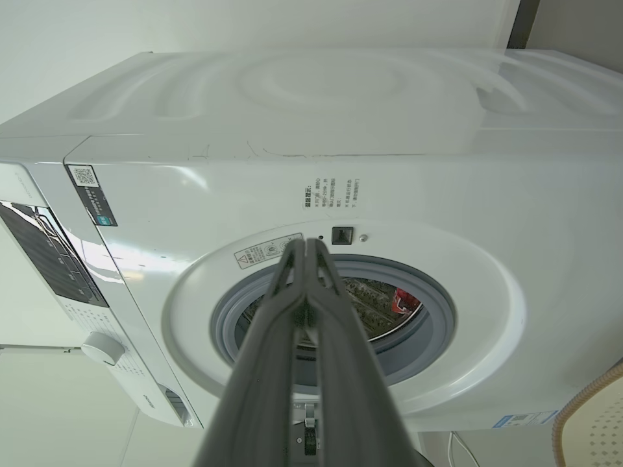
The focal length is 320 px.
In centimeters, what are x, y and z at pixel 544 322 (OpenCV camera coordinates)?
(30.3, 11.5, 41.8)

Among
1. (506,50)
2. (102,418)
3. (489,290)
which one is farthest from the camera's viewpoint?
(102,418)

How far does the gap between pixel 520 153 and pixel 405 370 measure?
391 millimetres

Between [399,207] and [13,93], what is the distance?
1032 millimetres

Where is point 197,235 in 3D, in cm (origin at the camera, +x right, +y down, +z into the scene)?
(-11.2, 0.2, 31.4)

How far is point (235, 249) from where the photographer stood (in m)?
0.351

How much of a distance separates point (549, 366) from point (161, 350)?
0.587m

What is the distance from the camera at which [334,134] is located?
29.8cm

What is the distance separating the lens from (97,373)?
124.2 centimetres

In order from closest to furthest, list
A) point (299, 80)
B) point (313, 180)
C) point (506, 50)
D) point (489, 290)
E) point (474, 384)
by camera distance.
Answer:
point (313, 180) < point (489, 290) < point (299, 80) < point (474, 384) < point (506, 50)

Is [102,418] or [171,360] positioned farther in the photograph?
[102,418]

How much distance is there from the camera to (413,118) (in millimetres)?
332

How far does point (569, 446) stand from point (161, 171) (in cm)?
66.3

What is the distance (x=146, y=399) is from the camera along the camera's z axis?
0.568 meters

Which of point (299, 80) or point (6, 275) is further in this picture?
point (6, 275)

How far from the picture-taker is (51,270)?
0.364 metres

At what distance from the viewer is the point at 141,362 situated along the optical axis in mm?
473

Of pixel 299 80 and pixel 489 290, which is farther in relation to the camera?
pixel 299 80

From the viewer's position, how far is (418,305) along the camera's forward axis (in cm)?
56.8

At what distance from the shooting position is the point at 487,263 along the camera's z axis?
1.215ft

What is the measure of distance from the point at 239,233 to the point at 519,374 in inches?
19.56

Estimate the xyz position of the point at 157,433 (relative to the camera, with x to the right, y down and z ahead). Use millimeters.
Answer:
(-519, 676, 1055)

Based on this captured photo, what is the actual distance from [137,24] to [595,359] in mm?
1092
